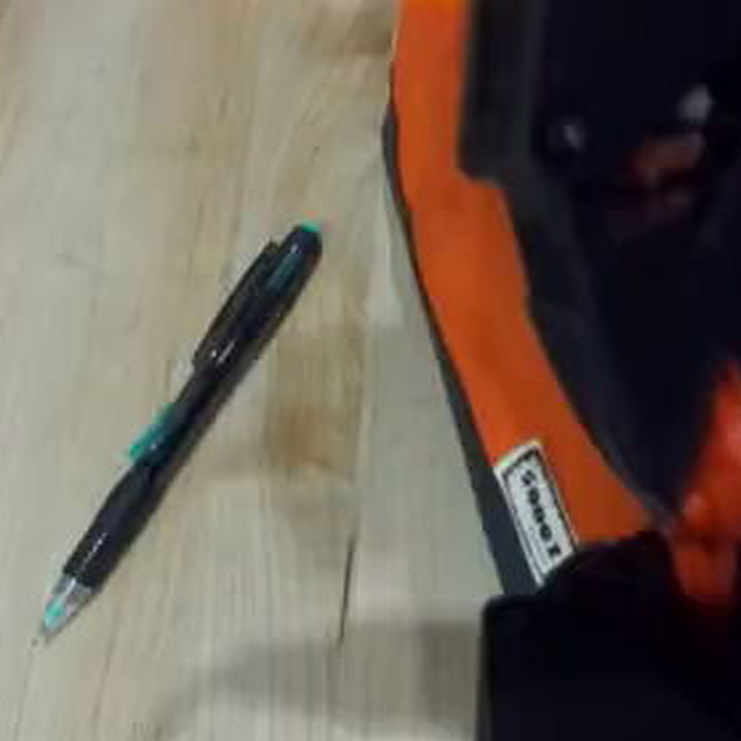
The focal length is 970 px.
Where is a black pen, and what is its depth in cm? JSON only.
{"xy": [267, 291], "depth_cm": 30.1}
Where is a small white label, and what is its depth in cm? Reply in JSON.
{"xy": [521, 473], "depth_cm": 22.8}
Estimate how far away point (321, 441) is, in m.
0.293
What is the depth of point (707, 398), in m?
0.146
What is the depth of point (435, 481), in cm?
28.6
